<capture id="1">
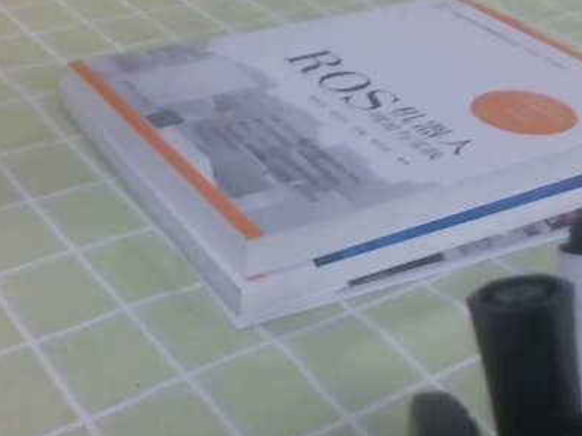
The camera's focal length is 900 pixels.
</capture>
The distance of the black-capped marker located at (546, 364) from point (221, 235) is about 22.9 centimetres.
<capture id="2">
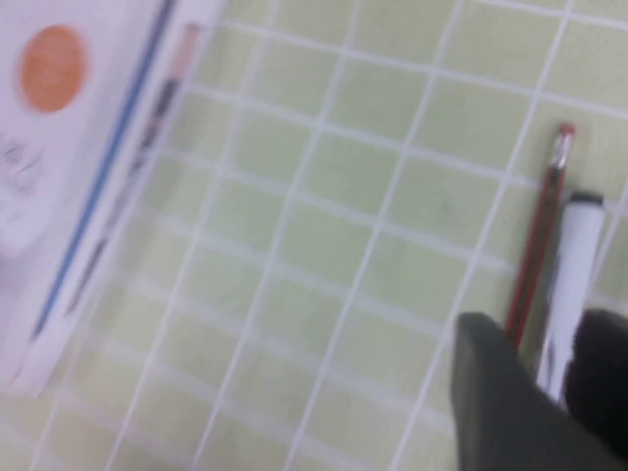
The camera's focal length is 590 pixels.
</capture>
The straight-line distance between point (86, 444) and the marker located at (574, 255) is 27.5 centimetres.
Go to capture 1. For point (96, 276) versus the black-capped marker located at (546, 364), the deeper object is point (96, 276).
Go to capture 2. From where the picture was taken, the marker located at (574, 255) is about 24.8 centimetres away.
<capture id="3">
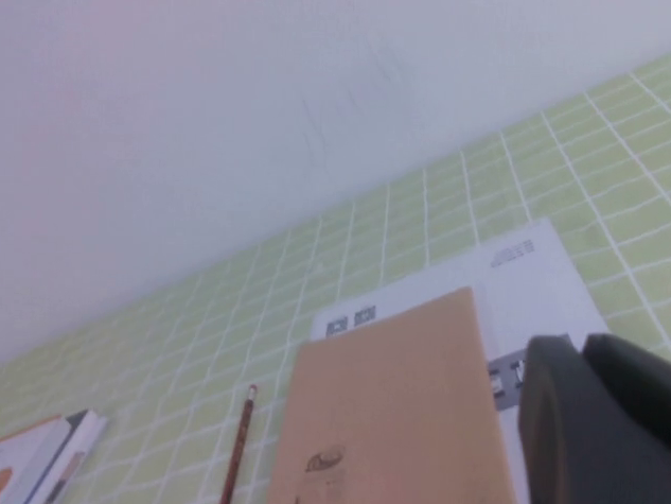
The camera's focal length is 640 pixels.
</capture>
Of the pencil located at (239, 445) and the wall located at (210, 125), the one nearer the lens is the pencil.
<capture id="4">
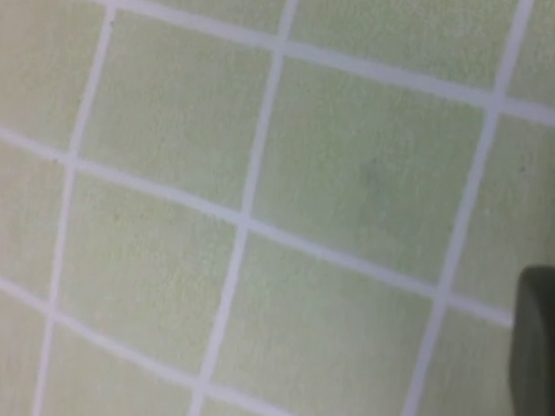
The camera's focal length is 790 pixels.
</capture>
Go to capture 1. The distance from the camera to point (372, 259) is 38.3 centimetres.
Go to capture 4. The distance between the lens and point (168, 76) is 18.6 centimetres.
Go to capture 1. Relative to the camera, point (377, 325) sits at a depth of 36.4 centimetres.
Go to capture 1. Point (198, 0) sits 66.4 centimetres from the camera.
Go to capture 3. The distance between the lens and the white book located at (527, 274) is 45.3 centimetres.
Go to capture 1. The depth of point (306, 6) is 66.6 centimetres.
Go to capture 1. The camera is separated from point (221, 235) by 36.2 centimetres.
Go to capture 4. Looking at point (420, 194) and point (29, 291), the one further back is point (29, 291).
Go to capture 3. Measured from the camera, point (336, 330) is 51.9 centimetres away.
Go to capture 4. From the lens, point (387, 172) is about 16.2 centimetres away.
